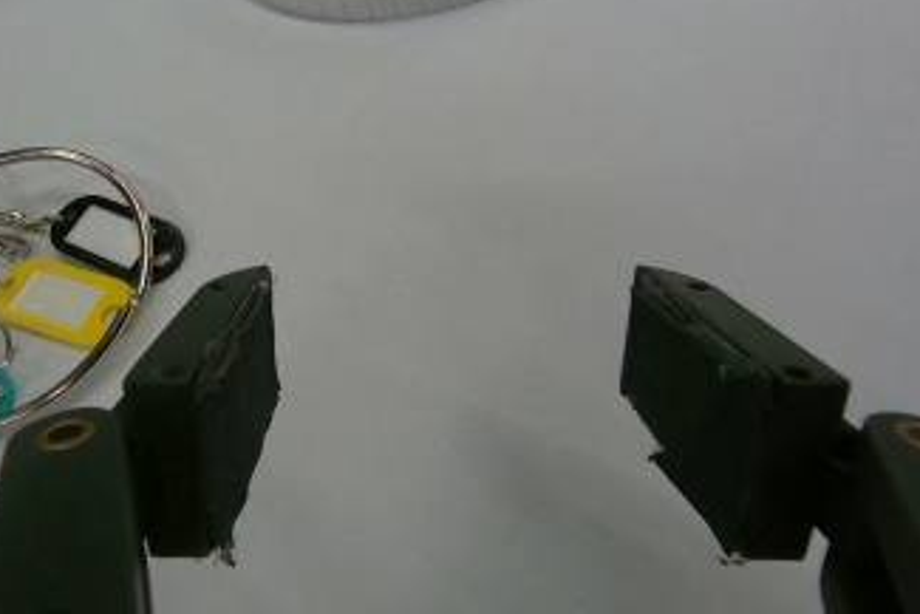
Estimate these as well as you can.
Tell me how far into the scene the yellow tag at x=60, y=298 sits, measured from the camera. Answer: 17.9 cm, roughly.
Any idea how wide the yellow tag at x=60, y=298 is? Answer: Something like 2.1 cm.
